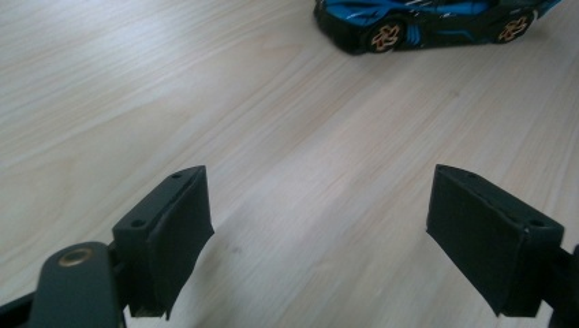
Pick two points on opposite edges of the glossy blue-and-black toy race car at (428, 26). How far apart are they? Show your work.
Actual size ≈ 13.3 cm
Edge pixels: (320, 26), (529, 26)
Size in pixels = 529 − 320 = 209 px
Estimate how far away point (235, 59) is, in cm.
17.1
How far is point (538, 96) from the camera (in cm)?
17.6
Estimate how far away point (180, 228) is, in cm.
7.1
